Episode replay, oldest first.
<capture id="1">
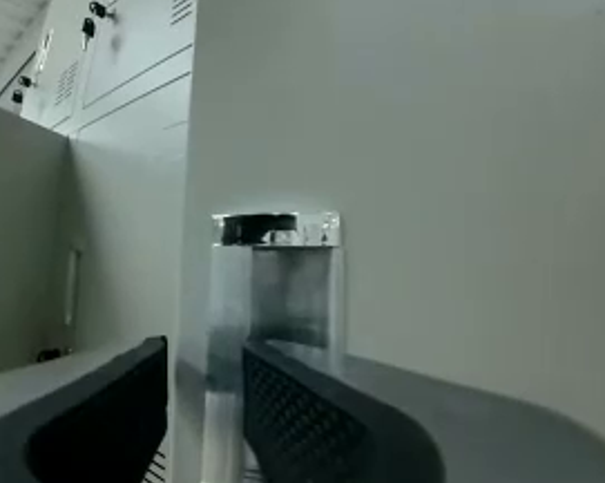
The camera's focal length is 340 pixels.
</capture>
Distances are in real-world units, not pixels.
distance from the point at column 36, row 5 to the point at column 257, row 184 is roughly 276.3 centimetres
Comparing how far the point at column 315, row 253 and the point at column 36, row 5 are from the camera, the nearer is the point at column 315, row 253.
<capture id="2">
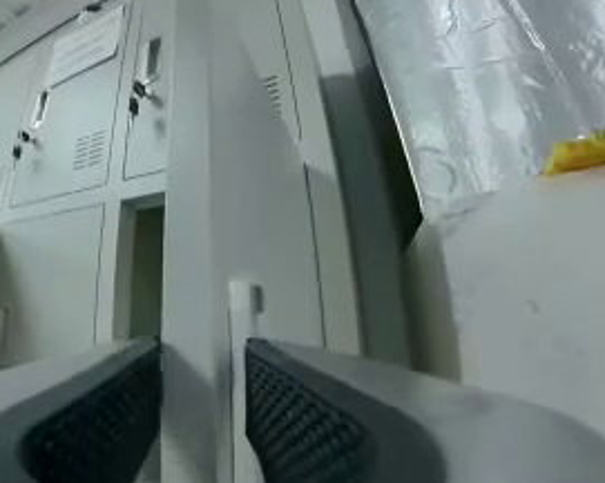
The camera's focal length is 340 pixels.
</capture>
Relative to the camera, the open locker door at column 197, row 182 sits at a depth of 11.3 centimetres.
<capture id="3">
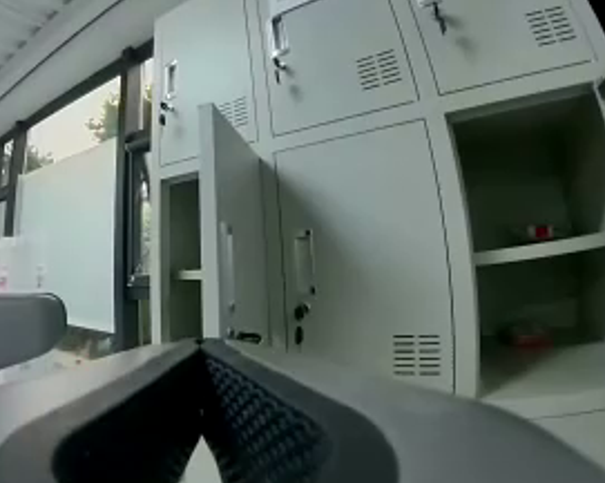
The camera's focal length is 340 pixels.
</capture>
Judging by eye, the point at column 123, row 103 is 174.3 centimetres from the camera.
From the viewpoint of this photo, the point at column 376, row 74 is 54.4 centimetres away.
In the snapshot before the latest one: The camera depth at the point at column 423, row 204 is 36.7 centimetres.
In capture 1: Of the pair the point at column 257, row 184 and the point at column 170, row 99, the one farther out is the point at column 170, row 99.
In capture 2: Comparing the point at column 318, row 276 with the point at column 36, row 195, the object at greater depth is the point at column 36, row 195.
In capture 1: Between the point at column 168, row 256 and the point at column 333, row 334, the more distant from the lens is the point at column 168, row 256.
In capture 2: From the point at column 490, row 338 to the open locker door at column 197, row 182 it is 25.8 centimetres.
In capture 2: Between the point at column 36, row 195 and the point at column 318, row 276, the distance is 49.7 centimetres.
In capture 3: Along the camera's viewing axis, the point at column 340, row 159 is 56.7 centimetres out.
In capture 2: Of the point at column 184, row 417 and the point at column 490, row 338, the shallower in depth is the point at column 184, row 417.
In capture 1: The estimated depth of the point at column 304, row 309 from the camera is 12.5 centimetres.
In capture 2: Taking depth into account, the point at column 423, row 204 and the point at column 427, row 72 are 16.9 centimetres apart.
